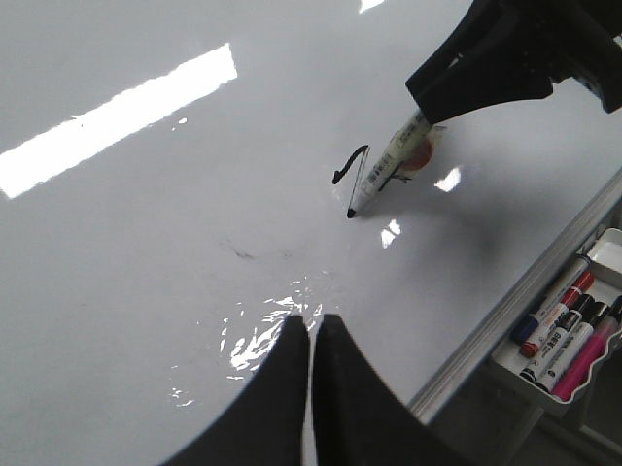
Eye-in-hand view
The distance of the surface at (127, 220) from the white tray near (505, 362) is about 399 millimetres.
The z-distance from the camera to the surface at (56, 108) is 294 millimetres.
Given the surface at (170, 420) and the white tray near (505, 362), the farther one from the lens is the white tray near (505, 362).
